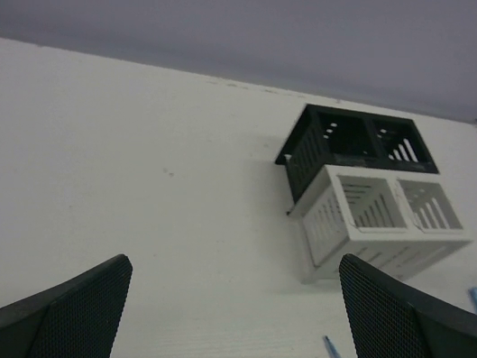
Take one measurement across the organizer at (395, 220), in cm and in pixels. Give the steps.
Actual size ~ 20.9 cm
Opposite edges: (301, 224), (459, 219)
Size in pixels = sqrt((459 - 301)**2 + (224 - 219)**2) = 158 px
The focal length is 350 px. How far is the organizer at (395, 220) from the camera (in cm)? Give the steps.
Distance from the camera = focal length * actual size / size in pixels = 350 * 20.9 / 158 = 46.3 cm
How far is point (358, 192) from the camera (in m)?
0.468
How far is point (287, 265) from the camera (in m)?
0.497
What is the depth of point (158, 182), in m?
0.504
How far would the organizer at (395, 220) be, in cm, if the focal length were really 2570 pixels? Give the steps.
Distance from the camera = focal length * actual size / size in pixels = 2570 * 20.9 / 158 = 340.0 cm
